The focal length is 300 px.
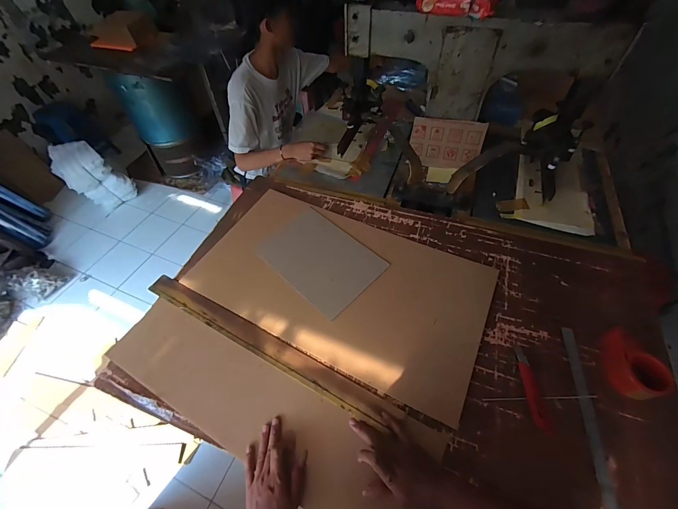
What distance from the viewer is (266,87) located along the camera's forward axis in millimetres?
1231

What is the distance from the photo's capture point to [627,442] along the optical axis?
0.571 metres

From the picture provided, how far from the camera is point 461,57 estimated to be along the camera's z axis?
91.9 centimetres

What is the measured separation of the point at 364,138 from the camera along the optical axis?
1242 mm

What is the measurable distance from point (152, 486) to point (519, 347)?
162.0 centimetres

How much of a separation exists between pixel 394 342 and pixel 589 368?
0.428 metres

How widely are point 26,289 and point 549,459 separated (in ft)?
8.985

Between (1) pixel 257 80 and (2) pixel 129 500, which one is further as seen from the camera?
(2) pixel 129 500

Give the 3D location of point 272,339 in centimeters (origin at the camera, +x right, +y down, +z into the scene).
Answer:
(-16.4, 20.8, 73.8)

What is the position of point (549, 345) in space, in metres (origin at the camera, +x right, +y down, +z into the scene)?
(0.484, 0.209, 0.693)

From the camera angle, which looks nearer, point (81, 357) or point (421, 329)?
point (421, 329)

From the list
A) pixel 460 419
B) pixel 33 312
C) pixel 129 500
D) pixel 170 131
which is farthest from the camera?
pixel 170 131

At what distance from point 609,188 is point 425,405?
3.301 ft

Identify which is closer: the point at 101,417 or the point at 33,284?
the point at 101,417

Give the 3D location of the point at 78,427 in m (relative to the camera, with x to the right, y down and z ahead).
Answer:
(-1.256, 0.834, 1.451)

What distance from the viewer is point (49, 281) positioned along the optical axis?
76.73 inches

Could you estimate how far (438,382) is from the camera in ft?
2.175

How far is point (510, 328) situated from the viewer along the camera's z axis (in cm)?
72.8

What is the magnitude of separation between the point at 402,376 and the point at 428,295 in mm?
218

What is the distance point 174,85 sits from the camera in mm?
2100

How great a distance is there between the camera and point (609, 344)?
0.666 metres

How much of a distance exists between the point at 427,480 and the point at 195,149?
2.694 m

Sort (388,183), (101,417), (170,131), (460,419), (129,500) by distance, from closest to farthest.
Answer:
1. (460,419)
2. (388,183)
3. (129,500)
4. (101,417)
5. (170,131)
